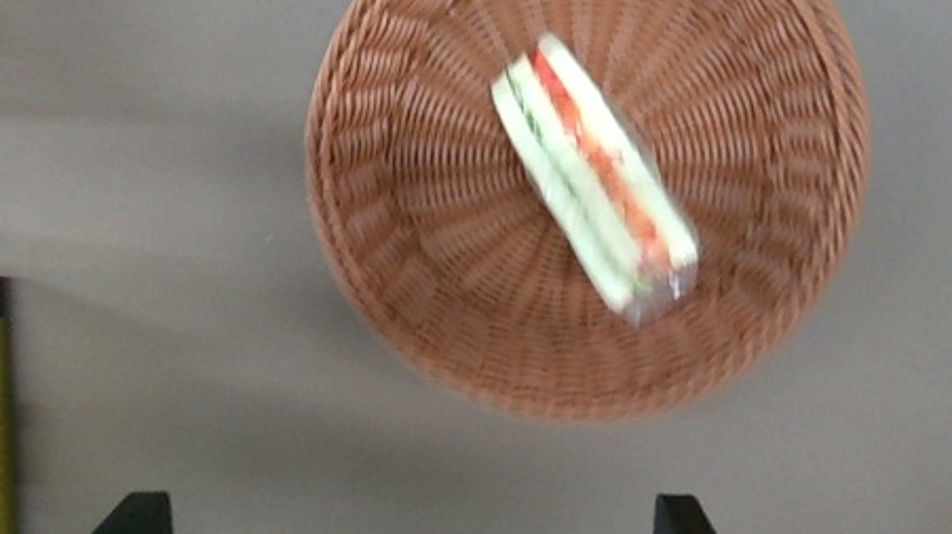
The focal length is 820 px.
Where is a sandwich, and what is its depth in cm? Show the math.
Location: (594, 174)
Edges: (548, 208), (639, 150)
Span in the image = √((639 - 548)² + (208 - 150)²) = 108 px
Actual span ≈ 5.1 cm
Distance from the camera = focal length · actual span / span in the image = 820 · 5.1 / 108 = 38.7 cm
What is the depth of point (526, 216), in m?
0.48
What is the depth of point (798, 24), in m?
0.41
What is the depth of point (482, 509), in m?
0.56
